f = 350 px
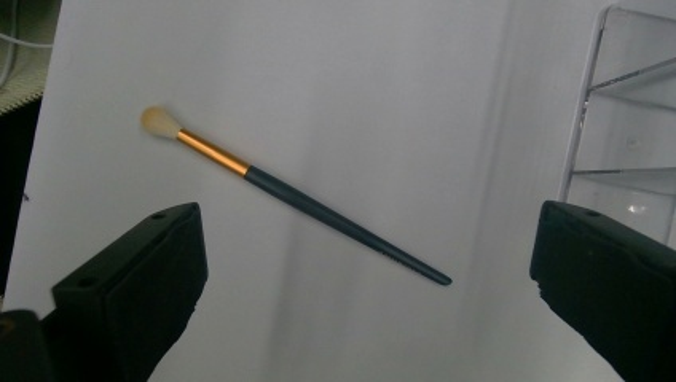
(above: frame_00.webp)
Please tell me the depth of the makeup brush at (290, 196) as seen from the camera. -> 160 mm
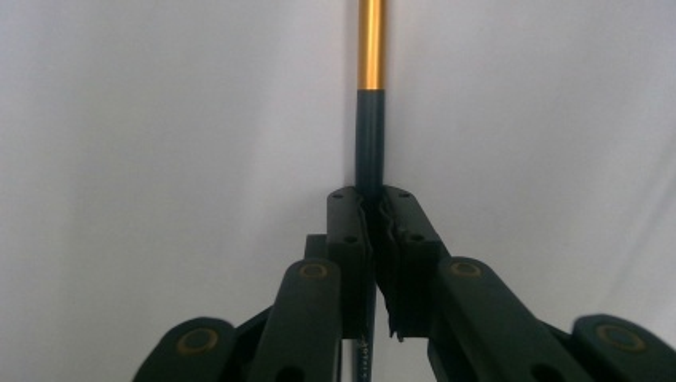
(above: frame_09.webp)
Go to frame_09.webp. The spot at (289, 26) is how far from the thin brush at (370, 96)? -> 29 mm
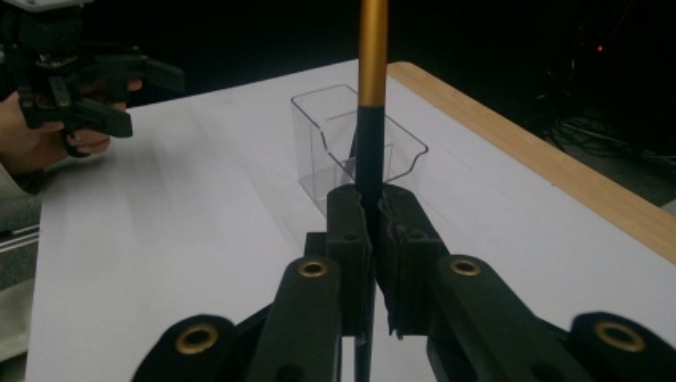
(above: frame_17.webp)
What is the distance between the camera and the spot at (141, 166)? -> 402 mm
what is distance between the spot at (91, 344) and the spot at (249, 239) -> 140 mm
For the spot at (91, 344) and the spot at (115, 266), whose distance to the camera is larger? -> the spot at (115, 266)
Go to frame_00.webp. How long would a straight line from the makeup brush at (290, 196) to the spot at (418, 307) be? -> 83 mm
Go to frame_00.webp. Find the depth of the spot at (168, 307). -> 74 mm
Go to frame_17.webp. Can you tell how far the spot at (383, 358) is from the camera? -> 250 mm
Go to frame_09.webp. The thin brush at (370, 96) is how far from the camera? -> 95 mm
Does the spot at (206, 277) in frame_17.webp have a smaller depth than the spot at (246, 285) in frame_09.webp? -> no
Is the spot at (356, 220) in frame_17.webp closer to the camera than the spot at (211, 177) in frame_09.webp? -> yes
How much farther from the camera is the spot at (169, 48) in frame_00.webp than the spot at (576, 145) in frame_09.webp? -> 58 mm
